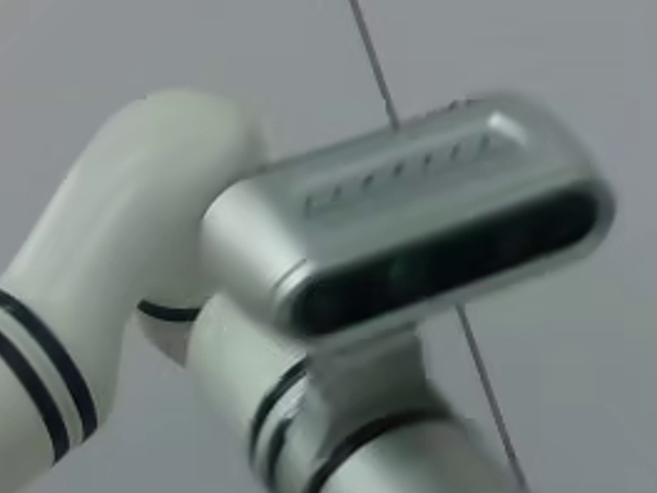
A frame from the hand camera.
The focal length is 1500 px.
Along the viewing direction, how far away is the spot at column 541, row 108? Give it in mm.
784 mm
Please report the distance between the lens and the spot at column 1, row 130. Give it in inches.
30 in
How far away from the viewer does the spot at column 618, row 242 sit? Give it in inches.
31 in
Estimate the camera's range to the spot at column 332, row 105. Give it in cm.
78 cm
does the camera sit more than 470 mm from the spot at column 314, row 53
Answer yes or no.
yes
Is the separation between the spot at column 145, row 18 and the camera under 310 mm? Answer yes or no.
no
